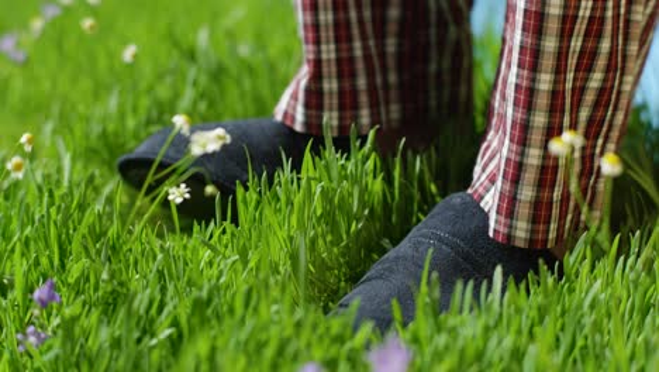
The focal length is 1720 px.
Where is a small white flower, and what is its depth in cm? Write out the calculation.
Location: (209, 141)
Opposite edges: (190, 147), (230, 135)
Span in the image = √((230 - 190)² + (147 - 135)²) = 42 px
True span ≈ 3.1 cm
Depth = focal length × true span / span in the image = 1720 × 3.1 / 42 = 127.0 cm
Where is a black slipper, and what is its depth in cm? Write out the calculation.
Location: (227, 161)
Opposite edges: (120, 172), (348, 138)
Span in the image = √((348 - 120)² + (172 - 138)²) = 231 px
True span ≈ 20.5 cm
Depth = focal length × true span / span in the image = 1720 × 20.5 / 231 = 152.6 cm
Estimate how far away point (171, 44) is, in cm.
195.3
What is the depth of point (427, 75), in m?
1.595
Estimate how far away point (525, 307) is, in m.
1.210
